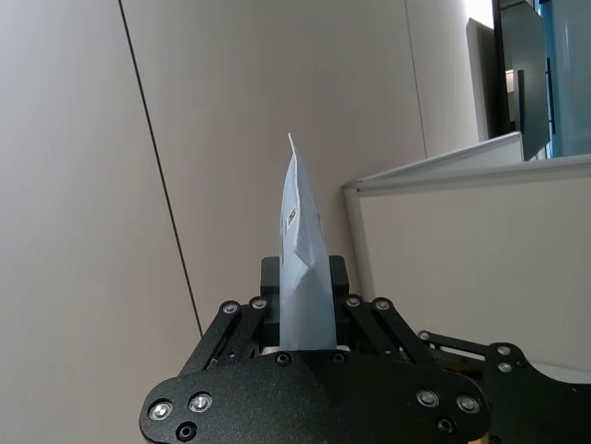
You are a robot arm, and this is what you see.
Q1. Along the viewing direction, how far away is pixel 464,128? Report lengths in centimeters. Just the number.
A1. 126.5

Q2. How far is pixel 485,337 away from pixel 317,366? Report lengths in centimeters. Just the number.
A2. 65.3

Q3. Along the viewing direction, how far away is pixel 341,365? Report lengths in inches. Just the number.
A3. 4.7

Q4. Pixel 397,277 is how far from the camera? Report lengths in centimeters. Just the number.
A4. 73.9

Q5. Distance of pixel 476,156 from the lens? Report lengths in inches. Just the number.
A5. 37.9

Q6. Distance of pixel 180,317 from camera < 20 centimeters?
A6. no

